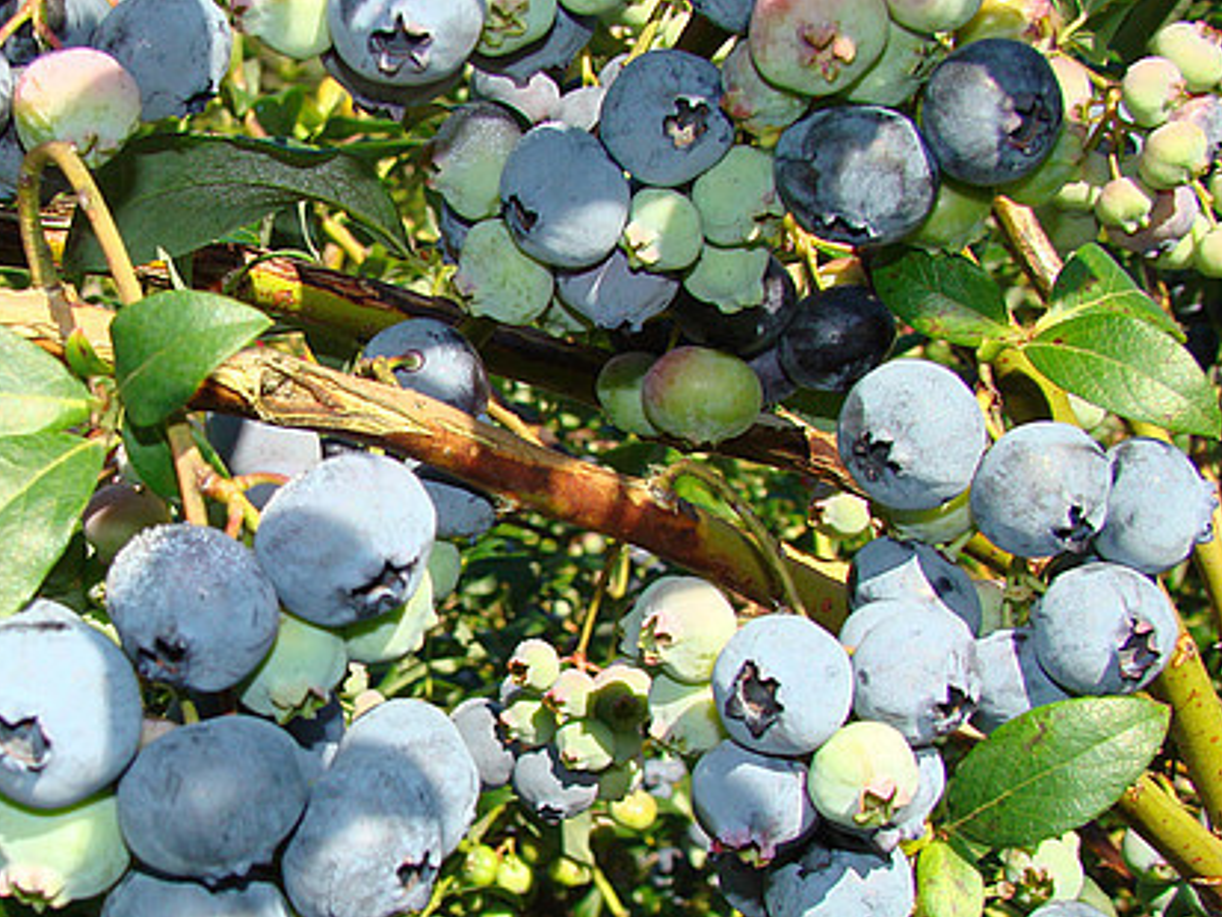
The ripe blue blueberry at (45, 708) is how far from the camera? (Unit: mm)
169

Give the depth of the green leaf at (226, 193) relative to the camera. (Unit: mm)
236

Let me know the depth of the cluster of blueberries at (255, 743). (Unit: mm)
172

